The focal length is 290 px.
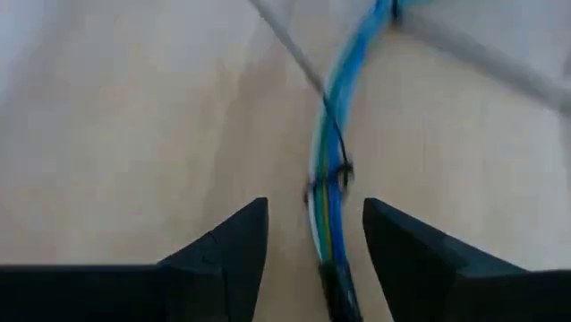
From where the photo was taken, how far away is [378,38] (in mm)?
167

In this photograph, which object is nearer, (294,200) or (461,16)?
(294,200)

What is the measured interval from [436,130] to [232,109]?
0.347ft

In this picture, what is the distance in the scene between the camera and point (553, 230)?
0.441 ft

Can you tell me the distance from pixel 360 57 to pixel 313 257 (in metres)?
0.110

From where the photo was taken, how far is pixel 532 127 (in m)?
0.153

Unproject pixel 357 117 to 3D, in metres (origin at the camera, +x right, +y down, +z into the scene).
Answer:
(0.037, -0.022, 0.149)

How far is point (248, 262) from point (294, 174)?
75mm

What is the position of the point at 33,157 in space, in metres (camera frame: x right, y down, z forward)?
(-0.117, -0.002, 0.134)

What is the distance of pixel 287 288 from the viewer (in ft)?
0.395

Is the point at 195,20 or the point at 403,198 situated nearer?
the point at 403,198

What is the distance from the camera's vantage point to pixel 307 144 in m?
0.143

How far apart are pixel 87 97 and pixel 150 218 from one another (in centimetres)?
7.3

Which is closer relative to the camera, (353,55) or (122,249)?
(122,249)

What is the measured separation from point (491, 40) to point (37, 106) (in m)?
0.252

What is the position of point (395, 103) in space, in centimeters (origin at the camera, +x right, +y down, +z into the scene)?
(5.8, -3.0, 15.3)

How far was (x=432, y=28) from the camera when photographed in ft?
0.564

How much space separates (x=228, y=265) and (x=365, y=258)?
8.2 centimetres

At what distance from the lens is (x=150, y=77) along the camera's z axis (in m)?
0.152

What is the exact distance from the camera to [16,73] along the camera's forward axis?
14.9cm

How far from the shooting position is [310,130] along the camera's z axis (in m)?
0.146
